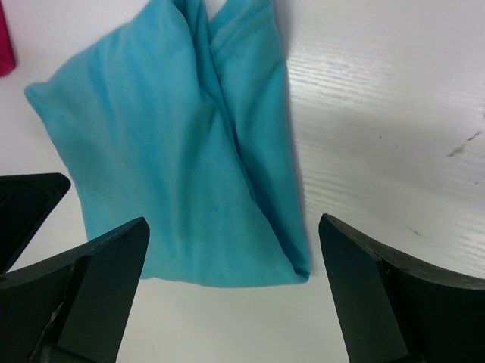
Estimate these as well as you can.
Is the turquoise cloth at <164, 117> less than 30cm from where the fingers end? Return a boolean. true
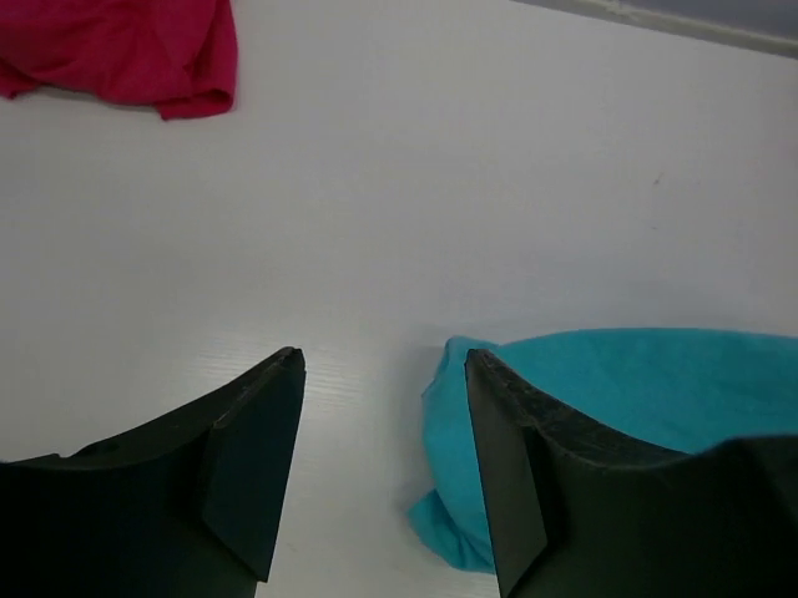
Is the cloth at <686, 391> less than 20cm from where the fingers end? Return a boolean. false
